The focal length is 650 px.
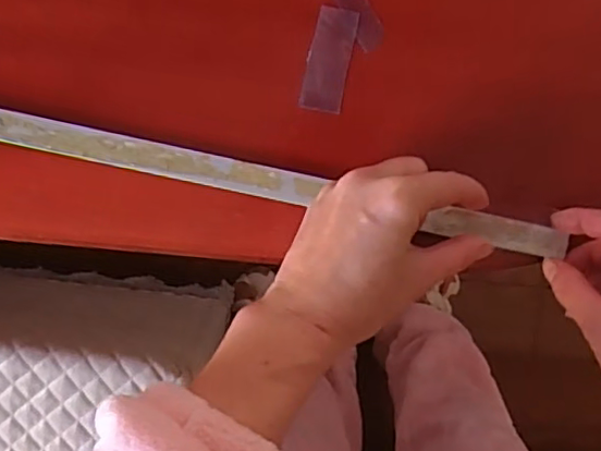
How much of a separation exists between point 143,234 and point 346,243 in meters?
0.133

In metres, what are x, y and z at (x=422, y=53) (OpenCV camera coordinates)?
(0.070, -0.098, 0.364)

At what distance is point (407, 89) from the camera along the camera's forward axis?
36.7 cm

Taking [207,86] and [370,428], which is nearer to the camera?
[207,86]

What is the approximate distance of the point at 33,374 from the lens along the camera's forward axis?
66.5 cm

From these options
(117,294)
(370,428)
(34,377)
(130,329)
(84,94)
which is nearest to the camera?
(84,94)

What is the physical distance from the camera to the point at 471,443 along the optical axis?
680 millimetres

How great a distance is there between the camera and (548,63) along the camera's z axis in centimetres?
36.4

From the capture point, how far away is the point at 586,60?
14.31 inches

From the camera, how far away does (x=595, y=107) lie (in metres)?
0.370

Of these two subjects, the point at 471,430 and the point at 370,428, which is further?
the point at 370,428

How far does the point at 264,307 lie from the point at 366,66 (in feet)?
0.493

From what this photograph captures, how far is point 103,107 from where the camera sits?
356 mm

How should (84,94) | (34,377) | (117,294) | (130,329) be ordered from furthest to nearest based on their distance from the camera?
(117,294), (130,329), (34,377), (84,94)

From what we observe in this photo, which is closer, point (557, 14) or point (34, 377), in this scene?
point (557, 14)

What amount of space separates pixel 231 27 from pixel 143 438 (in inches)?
9.07

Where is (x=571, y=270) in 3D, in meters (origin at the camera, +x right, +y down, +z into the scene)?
(0.152, 0.025, 0.357)

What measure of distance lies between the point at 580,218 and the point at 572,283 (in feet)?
0.120

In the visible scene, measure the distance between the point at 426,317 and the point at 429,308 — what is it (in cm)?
2.2

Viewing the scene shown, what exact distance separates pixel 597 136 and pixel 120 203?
10.98 inches

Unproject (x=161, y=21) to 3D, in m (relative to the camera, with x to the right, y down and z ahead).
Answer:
(-0.079, -0.116, 0.370)

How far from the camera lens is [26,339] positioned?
27.00 inches

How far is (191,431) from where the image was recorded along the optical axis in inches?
9.91
